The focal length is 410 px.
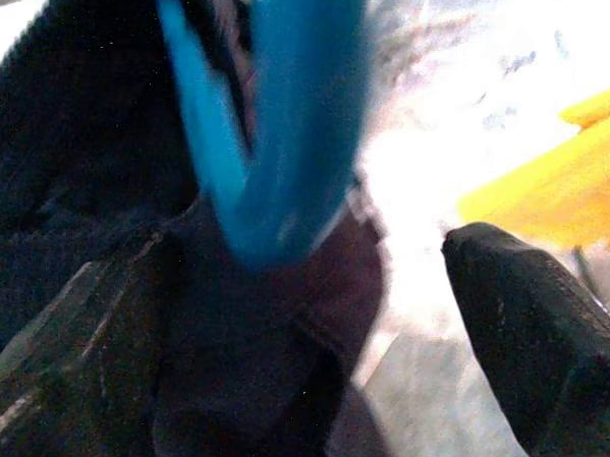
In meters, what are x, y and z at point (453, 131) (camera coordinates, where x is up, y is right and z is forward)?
(0.228, 0.351, 0.964)

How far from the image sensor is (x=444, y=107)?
0.975 meters

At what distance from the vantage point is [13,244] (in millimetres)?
94

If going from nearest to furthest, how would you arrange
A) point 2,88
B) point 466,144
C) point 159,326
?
1. point 159,326
2. point 2,88
3. point 466,144

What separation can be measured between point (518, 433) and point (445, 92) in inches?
40.66

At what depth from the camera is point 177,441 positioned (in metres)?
0.086

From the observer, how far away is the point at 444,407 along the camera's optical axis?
80.5 centimetres

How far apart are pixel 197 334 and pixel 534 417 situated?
6.4cm

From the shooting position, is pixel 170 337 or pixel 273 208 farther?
pixel 170 337

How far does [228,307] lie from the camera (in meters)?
0.087

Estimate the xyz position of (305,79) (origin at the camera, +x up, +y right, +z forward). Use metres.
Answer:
(0.017, 0.000, 0.048)

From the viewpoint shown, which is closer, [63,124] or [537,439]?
[537,439]

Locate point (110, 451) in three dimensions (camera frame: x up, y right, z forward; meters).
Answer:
(-0.035, -0.031, 0.065)

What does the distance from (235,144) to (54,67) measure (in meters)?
0.063

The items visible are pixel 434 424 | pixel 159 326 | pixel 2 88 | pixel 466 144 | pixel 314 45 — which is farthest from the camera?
pixel 466 144

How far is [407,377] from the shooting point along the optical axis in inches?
31.43

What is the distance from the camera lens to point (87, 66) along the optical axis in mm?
103

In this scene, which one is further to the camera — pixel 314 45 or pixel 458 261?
pixel 458 261

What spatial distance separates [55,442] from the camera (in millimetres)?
55

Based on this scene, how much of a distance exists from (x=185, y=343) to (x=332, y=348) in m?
0.032

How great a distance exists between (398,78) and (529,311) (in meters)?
0.975

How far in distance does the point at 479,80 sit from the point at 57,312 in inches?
45.12

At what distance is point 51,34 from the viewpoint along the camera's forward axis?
9.9 centimetres
